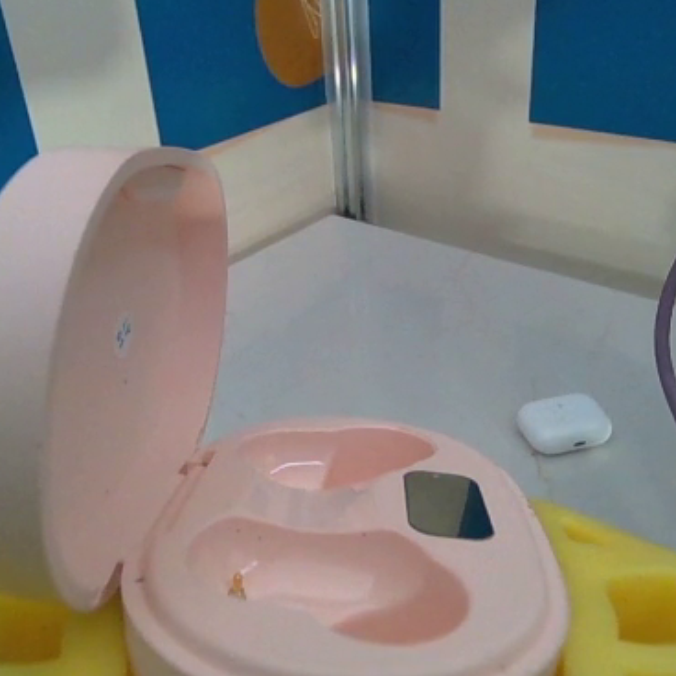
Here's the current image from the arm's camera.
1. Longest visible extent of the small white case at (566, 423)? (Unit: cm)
I'd put the small white case at (566, 423) at 6.2 cm.
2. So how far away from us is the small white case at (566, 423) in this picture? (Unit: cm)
Looks like 49.3 cm.
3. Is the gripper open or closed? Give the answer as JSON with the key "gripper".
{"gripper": "open"}
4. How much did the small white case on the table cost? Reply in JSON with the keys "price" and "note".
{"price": null, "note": "The price can't be told from the photo."}
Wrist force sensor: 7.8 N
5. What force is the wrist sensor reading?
7.8 N
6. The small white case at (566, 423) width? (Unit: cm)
Around 4.2 cm, I'd say.
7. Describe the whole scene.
A pink case with its lid raised sits in front of the camera, between the yellow fingers of the gripper. Inside it are two rounded hollows and a small dark, shiny panel. Behind it, a small white case lies on a grey surface, with blue and off-white walls meeting at a metal pole in the corner.
